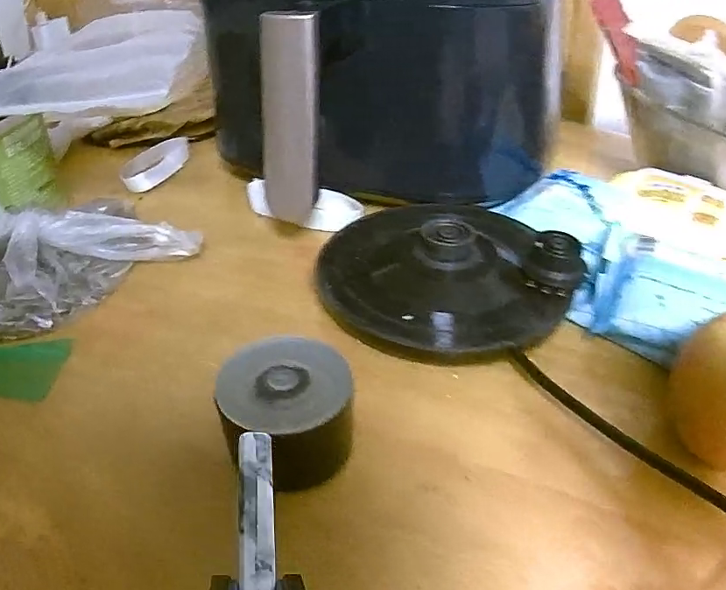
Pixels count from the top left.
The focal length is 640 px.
- far object the point at (33, 235) vs the point at (646, 425): point at (33, 235)
- far object the point at (506, 283) vs the point at (553, 579): point at (506, 283)
- far object the point at (599, 461) vs the point at (616, 586): point at (599, 461)
- the point at (690, 466) depth (cm): 24.4
